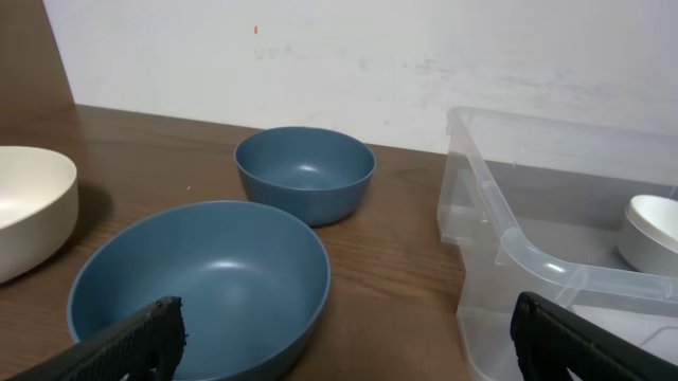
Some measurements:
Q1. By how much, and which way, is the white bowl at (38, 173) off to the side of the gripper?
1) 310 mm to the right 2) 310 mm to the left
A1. 2)

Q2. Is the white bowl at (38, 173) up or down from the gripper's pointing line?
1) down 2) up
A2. 1)

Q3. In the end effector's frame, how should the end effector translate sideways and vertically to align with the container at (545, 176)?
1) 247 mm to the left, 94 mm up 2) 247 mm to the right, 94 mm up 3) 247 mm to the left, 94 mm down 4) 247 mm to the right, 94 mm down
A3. 4)

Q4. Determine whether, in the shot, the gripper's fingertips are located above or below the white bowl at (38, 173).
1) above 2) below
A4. 2)

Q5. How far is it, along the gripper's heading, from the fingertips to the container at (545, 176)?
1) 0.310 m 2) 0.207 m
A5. 1)

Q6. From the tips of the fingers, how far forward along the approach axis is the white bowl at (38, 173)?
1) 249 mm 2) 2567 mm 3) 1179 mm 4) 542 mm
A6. 1)

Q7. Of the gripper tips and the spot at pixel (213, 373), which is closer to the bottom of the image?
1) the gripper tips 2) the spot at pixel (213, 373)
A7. 2)

